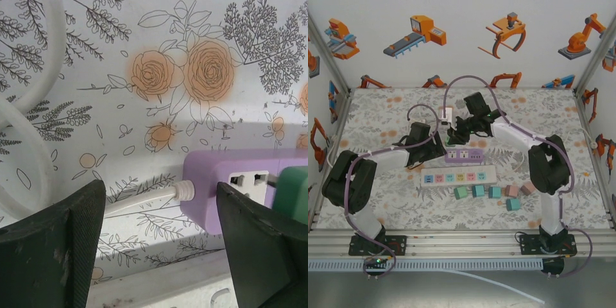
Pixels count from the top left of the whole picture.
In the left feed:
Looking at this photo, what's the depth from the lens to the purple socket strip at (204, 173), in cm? 15.4 centimetres
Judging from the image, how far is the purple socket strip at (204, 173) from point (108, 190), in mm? 61 millimetres
